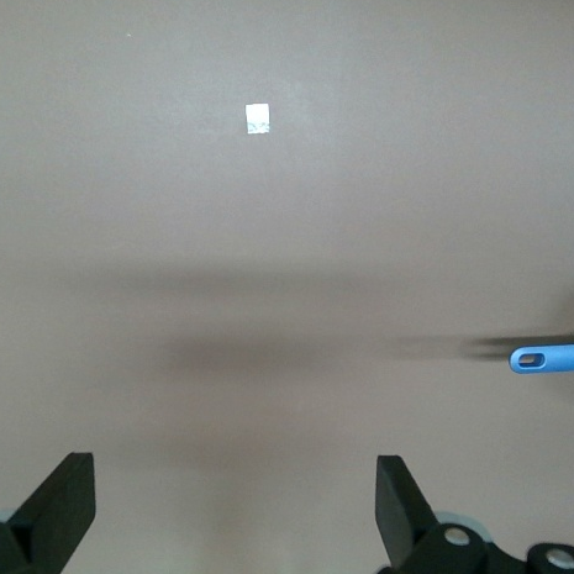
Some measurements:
Straight-line distance, gripper fingertips to the small white scrap at (x=259, y=119) in mm? My estimate: 435 millimetres.
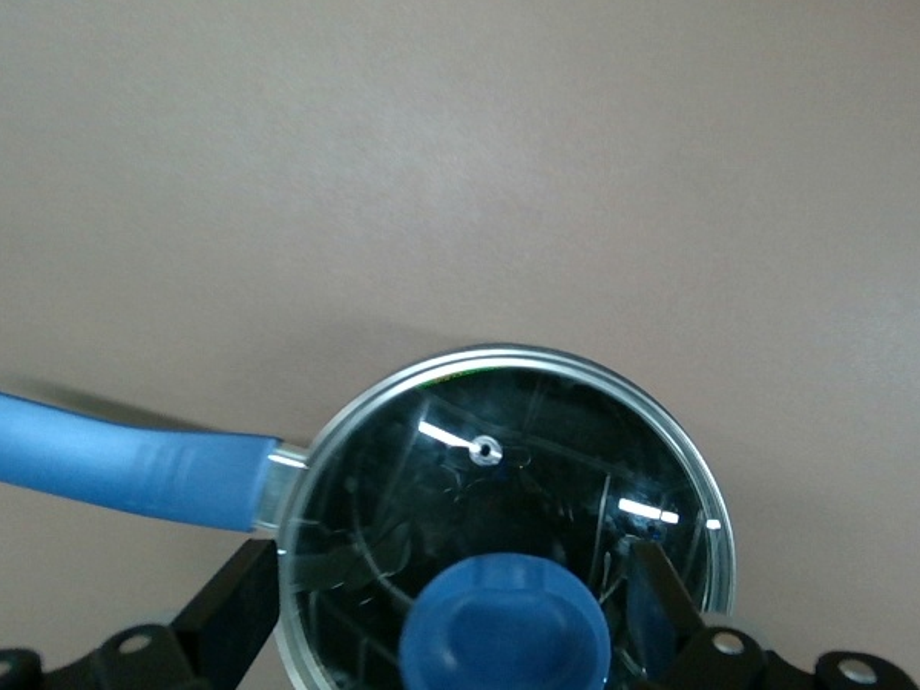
Straight-line distance, gripper fingertips to the blue knob in mm? My estimate: 24 millimetres.
